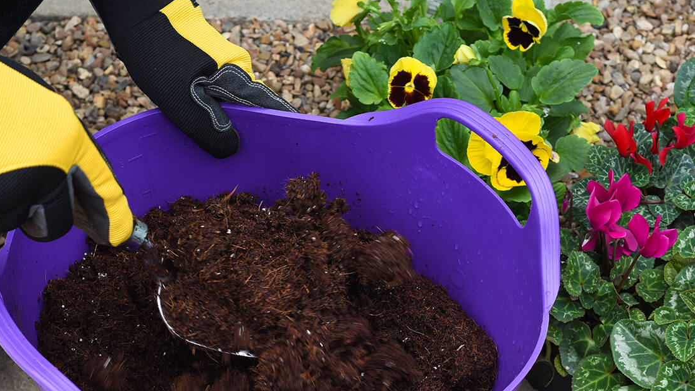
Depth comparison of the black plastic plant pot @ <553, 384> and the tub handle @ <528, 173>: the farther is the black plastic plant pot.
